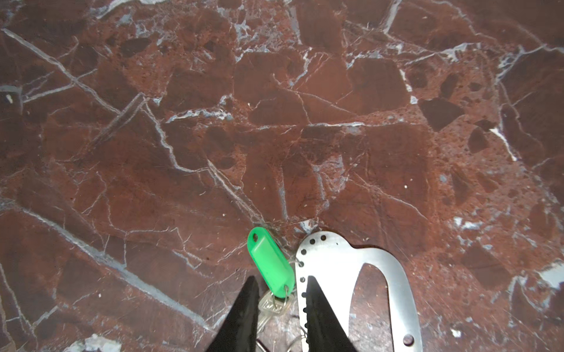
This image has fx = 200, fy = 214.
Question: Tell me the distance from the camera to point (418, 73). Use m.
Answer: 0.152 metres.

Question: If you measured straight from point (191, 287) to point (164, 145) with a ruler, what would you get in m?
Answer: 0.109 metres.

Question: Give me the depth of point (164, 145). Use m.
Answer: 0.163 metres.

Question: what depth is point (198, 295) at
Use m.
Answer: 0.154 metres.

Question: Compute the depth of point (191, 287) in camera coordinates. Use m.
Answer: 0.154 metres.

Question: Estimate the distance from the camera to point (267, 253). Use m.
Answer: 0.137 metres.

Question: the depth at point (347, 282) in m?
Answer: 0.144 metres.

